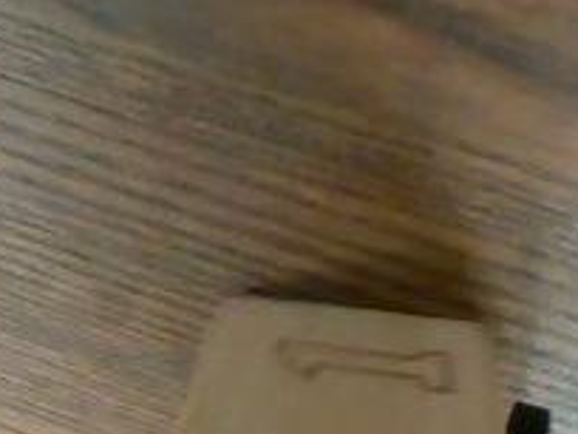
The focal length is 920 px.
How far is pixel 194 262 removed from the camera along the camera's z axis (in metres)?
0.11

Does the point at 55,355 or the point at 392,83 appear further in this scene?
the point at 55,355

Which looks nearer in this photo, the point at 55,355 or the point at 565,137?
the point at 565,137

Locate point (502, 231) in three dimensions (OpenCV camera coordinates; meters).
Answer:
(0.023, 0.001, 0.099)

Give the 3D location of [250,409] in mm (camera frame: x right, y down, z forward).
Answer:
(-4, 18, 85)

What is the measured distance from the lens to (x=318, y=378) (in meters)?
0.09

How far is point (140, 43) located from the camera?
97mm

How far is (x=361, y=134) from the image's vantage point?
3.84 inches

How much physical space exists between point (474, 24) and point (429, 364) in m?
0.04

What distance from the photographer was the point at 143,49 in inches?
3.84

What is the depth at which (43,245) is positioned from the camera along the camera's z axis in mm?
109

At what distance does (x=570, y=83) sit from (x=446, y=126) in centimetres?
1.3

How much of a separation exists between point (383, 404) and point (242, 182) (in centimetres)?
2.9

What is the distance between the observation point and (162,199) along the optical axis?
0.10 meters

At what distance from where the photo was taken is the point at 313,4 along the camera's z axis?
9.3 centimetres

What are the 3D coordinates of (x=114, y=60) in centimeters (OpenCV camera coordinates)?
(-1.9, -1.7, 9.9)

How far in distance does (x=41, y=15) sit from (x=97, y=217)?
0.02 meters

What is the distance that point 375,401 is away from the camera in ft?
0.29

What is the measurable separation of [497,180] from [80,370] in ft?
0.18

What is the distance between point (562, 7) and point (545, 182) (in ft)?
0.06
